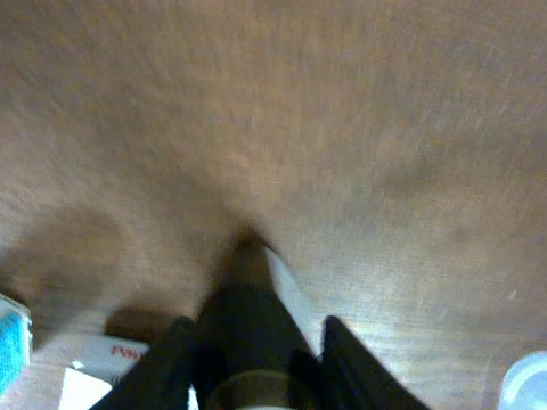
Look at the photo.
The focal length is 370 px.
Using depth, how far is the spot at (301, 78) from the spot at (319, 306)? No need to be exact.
10 cm.
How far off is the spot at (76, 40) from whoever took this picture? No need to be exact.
14 cm.
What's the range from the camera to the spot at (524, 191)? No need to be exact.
18 cm.
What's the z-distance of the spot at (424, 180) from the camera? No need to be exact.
17 cm.
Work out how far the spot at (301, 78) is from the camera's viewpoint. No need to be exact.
15 cm.
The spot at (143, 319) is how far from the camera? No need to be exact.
16 cm.
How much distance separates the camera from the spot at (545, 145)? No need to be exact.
17 cm.
